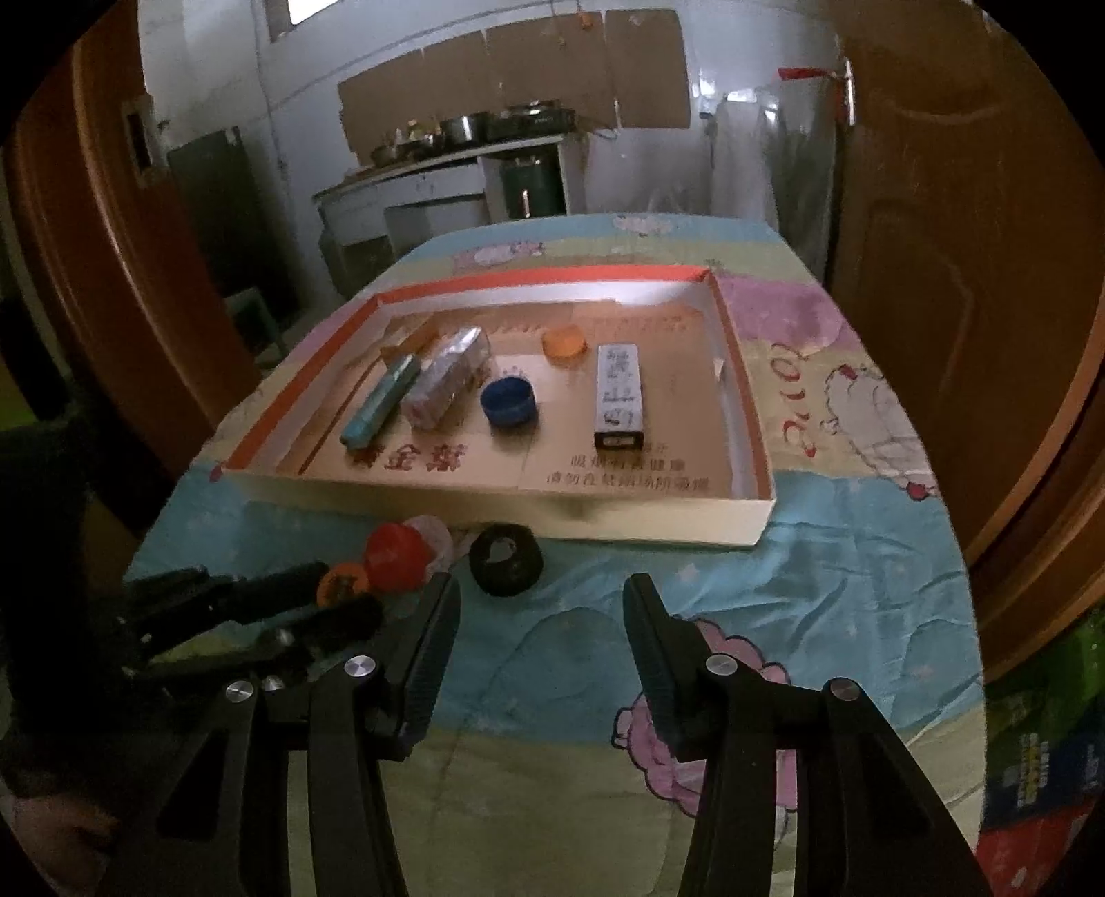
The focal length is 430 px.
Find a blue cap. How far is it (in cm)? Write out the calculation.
Location: (508, 403)
Opposite edges: (483, 408), (534, 395)
Size in the image = √((534 - 483)² + (408 - 395)²) = 53 px
Physical size ≈ 2.9 cm
Distance = focal length · physical size / size in the image = 430 · 2.9 / 53 = 23.5 cm
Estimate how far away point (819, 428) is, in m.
0.205
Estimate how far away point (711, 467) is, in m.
0.198
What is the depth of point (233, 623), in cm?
17.5
